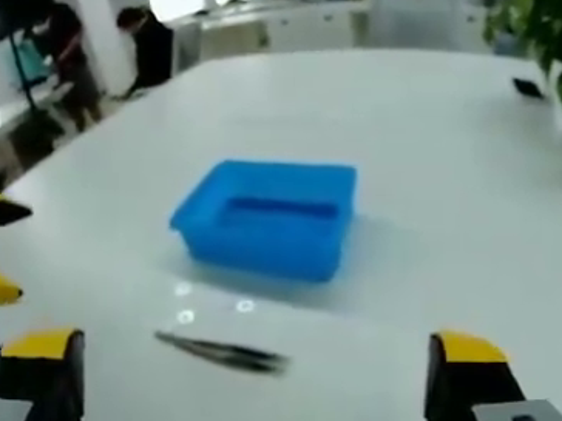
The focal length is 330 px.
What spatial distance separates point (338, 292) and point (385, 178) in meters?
0.185

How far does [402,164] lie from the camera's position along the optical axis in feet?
1.397

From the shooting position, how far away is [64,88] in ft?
6.099

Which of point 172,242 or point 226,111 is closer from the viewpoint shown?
point 172,242

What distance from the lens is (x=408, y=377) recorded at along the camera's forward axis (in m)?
0.212

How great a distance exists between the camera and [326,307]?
0.277m

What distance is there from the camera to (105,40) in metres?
3.396

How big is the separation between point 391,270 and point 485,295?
0.315ft

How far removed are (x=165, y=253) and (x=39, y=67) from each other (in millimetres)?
1753

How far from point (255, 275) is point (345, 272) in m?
0.087

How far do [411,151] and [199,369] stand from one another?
15.38 inches

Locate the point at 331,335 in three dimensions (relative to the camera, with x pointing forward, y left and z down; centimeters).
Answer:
(25.5, -4.2, 10.3)

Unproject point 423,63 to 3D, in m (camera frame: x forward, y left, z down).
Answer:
(0.775, -0.402, -0.389)

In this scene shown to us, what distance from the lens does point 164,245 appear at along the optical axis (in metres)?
0.371

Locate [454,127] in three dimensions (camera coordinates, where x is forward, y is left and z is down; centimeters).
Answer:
(48.3, -29.5, -13.1)

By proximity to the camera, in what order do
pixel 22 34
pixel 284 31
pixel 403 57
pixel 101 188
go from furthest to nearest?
pixel 284 31
pixel 22 34
pixel 403 57
pixel 101 188

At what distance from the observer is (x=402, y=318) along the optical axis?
0.831 feet

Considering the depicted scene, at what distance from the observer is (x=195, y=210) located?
0.349 metres

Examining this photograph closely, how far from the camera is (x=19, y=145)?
6.935ft

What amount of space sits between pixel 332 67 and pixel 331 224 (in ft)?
2.104

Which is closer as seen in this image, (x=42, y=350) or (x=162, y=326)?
(x=42, y=350)

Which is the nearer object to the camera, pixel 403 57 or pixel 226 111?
pixel 226 111

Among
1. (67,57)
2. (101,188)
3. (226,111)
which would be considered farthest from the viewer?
(67,57)
